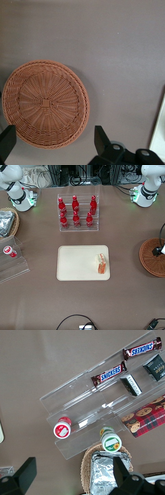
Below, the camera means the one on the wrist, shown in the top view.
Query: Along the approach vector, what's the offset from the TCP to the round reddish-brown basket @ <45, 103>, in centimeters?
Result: 30.0
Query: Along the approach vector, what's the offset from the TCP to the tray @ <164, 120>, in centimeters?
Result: 23.5
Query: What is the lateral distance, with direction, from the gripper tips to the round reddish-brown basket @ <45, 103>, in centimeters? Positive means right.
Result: -5.9
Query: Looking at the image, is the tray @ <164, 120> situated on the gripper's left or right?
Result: right
